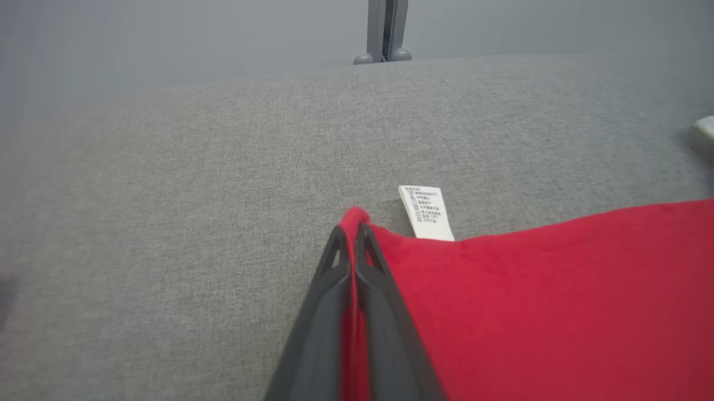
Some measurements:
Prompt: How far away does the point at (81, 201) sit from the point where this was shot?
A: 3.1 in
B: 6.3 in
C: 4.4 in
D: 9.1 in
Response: B

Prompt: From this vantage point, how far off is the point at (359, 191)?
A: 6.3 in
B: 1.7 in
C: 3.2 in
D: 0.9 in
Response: A

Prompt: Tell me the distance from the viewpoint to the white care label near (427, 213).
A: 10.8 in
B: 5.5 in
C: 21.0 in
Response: B

